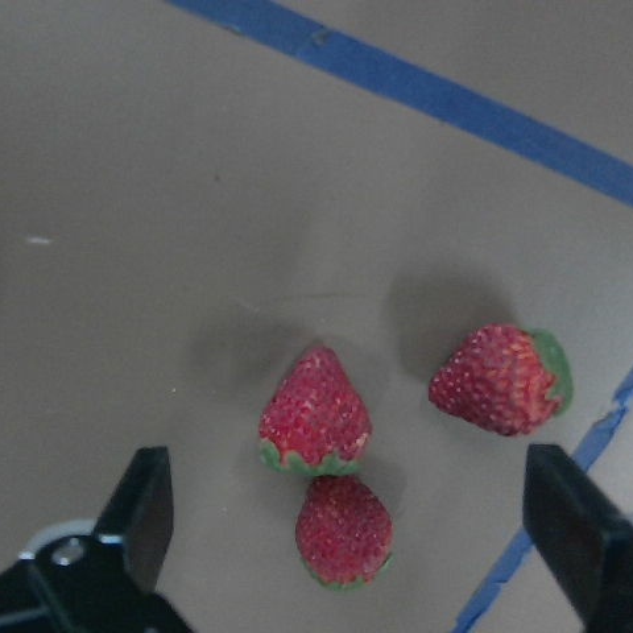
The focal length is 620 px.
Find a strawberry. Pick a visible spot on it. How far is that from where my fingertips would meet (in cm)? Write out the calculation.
Where the fingertips would meet: pixel (346, 464), depth ~ 15.9 cm
Strawberry: pixel (507, 381), depth ~ 16.6 cm
Ahead = object depth - fingertip depth = 16.6 - 15.9 = 0.7 cm
Right of the fingertips ~ 4.4 cm
Down from the fingertips ~ -2.1 cm
Distance = sqrt(ahead**2 + right**2 + down**2) = sqrt(0.7**2 + 4.4**2 + (-2.1)**2) = 4.9 cm
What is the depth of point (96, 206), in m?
0.16
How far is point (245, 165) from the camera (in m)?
0.16
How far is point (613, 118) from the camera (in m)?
0.17
